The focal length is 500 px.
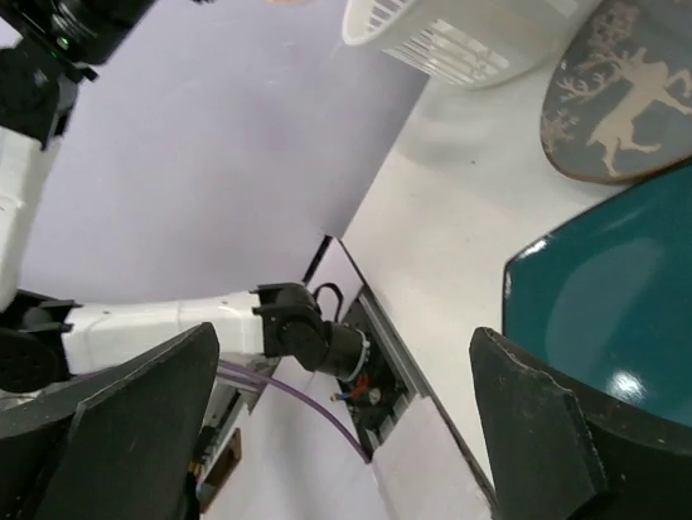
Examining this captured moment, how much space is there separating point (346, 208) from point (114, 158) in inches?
14.80

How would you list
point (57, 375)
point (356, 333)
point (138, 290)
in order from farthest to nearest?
point (138, 290) > point (356, 333) > point (57, 375)

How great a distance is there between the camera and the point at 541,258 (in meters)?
0.383

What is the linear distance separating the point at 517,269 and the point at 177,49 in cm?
59.1

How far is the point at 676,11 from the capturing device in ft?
1.251

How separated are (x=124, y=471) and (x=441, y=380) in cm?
40.8

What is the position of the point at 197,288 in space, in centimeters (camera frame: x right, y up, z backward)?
(-26.1, -5.1, -87.7)

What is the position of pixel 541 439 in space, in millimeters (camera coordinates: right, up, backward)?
(36, -33, -88)

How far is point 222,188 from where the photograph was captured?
2.685 ft

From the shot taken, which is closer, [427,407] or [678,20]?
[678,20]

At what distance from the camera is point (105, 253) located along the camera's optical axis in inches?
32.15

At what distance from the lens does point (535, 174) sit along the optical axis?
0.461 m

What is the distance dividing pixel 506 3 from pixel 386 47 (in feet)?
0.377

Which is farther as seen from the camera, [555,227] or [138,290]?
[138,290]

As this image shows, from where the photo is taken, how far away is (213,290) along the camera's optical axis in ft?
2.905

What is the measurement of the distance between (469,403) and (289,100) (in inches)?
22.00

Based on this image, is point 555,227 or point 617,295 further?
point 555,227

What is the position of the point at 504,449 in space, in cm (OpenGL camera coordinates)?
(3.6, -4.4, -11.0)

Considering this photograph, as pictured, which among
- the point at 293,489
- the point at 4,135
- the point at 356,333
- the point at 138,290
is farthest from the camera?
the point at 138,290

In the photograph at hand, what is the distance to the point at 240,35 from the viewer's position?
2.417 ft

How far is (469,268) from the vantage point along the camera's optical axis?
499mm

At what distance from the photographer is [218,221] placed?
2.748 feet

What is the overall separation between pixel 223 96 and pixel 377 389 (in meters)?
0.498
